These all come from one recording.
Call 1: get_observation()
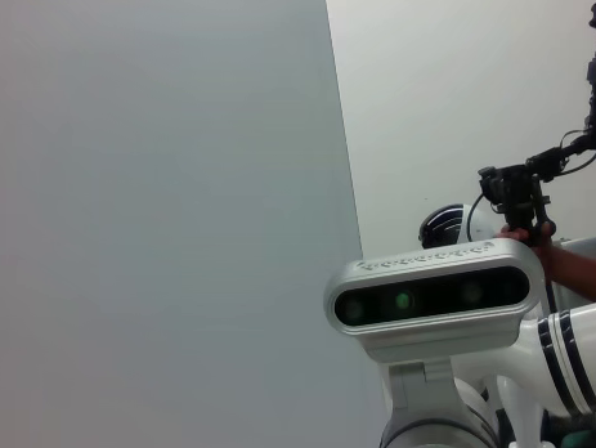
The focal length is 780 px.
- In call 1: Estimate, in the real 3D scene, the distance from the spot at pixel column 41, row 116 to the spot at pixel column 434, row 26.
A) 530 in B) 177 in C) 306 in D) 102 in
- D) 102 in
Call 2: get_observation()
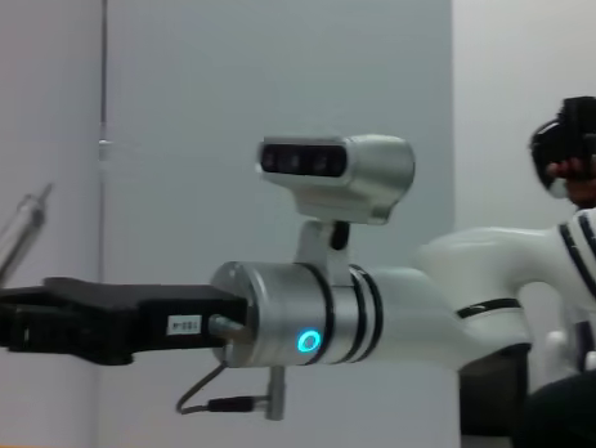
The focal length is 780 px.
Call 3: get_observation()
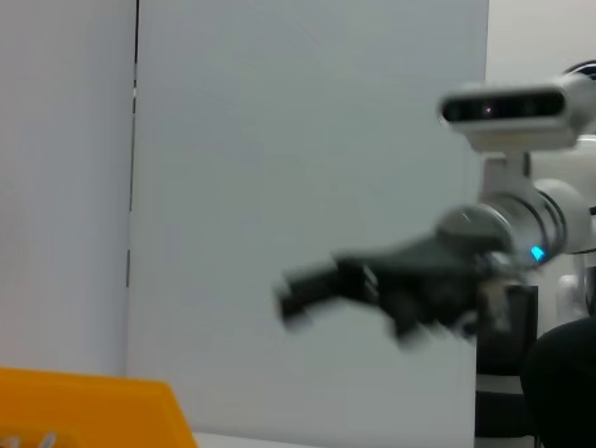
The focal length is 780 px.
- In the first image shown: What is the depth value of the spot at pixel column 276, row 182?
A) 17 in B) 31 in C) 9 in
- B) 31 in
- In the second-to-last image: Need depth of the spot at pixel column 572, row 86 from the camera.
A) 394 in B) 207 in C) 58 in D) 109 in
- D) 109 in
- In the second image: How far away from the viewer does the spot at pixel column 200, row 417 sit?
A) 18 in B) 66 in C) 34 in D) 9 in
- C) 34 in
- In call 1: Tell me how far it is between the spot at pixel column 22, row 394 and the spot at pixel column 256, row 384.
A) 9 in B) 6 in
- A) 9 in
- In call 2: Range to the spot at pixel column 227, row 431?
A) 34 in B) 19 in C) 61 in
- A) 34 in
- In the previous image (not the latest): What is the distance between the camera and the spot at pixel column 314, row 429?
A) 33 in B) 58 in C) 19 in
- A) 33 in
